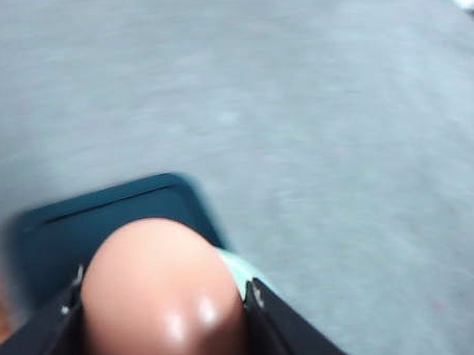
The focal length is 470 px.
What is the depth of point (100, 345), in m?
0.107
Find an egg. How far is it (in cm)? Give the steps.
Location: (166, 347)
Endpoints: (83, 327), (245, 324)
Apparent size = sqrt((245 - 83)**2 + (327 - 324)**2) = 162 px
Actual size ~ 3.8 cm
Distance = focal length * actual size / apparent size = 470 * 3.8 / 162 = 11.0 cm
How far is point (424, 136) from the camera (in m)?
0.583
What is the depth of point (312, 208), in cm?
46.6
